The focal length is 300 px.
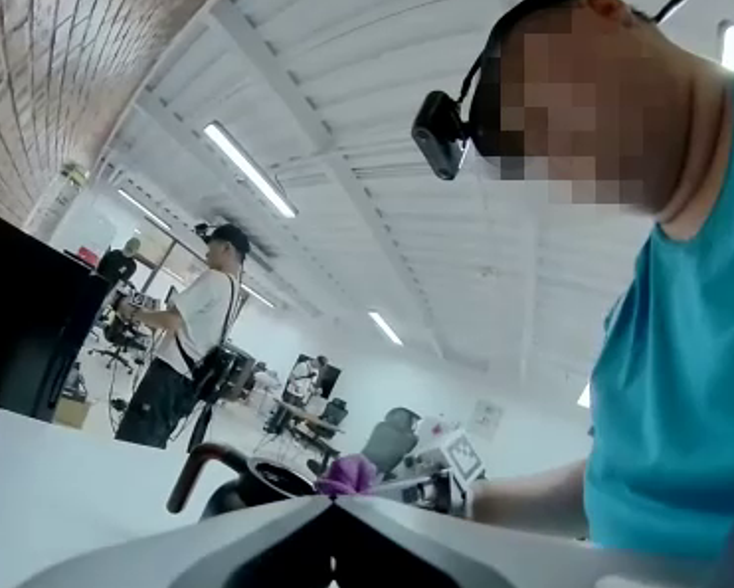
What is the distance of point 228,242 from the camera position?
133.1 cm

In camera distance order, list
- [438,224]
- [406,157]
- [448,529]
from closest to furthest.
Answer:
1. [448,529]
2. [406,157]
3. [438,224]

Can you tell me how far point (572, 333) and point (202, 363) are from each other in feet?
12.421

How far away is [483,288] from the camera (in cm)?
343.3

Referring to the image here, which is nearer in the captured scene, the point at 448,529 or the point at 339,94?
the point at 448,529

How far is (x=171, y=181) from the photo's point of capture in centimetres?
405.9

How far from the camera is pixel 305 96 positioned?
2.182 meters

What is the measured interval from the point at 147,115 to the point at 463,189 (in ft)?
10.906

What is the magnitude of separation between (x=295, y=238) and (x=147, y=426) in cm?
360.6

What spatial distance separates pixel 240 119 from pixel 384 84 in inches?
59.80

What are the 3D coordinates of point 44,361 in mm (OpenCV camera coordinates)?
(-565, 92, 341)

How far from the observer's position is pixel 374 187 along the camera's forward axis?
2850 millimetres

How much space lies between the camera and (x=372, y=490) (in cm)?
29.2

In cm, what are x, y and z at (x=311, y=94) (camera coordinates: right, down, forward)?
(-37.9, -156.3, 215.8)

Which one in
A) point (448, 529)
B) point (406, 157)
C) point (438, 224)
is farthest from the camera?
point (438, 224)

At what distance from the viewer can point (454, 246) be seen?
309.4cm

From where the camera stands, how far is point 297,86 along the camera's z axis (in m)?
2.114

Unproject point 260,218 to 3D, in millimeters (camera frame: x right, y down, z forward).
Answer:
(-1437, -1073, 3982)

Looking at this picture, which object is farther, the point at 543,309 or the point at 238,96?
the point at 543,309

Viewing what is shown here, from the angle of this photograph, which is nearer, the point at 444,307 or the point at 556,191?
the point at 556,191

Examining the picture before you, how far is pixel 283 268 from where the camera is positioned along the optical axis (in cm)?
487.6

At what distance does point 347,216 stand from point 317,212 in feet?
1.305

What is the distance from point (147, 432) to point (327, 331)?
402.1 centimetres
